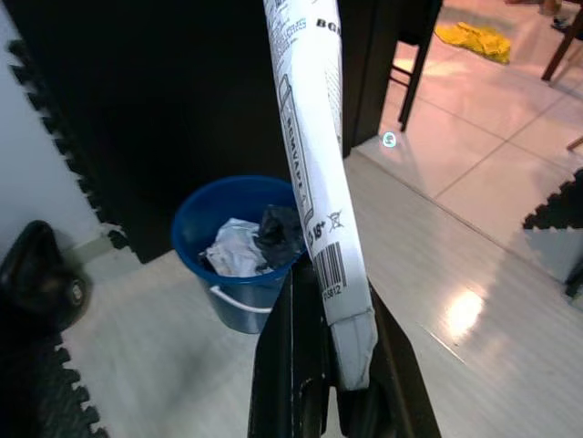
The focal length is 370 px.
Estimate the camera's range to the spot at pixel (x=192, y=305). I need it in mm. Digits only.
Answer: 958
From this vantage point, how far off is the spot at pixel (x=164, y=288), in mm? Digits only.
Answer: 985
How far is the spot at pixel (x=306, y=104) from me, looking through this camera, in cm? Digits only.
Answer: 8.6
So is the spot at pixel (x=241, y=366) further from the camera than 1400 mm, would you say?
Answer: no
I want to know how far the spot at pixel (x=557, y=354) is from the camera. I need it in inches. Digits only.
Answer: 35.0
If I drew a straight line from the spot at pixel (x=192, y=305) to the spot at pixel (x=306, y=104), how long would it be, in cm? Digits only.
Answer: 94.8
